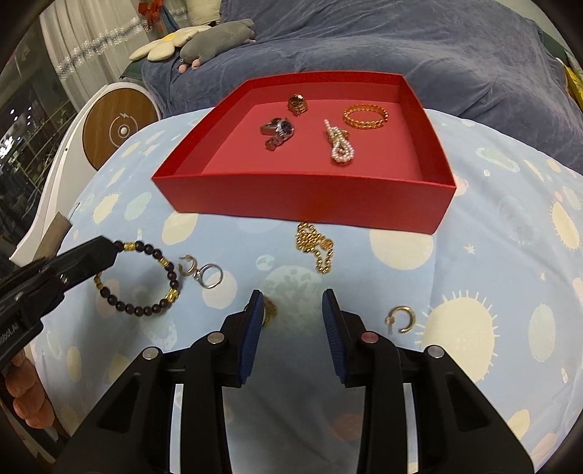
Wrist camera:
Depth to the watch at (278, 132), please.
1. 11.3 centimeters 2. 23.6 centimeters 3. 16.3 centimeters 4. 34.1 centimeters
2

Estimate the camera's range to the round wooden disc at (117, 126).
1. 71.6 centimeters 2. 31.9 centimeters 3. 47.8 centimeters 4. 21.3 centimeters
1

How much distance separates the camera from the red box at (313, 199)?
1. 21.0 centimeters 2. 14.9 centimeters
2

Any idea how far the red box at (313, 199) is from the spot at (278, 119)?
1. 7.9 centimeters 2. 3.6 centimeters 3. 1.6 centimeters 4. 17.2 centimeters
4

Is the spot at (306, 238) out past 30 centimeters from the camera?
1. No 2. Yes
1

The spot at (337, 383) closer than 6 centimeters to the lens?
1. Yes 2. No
2

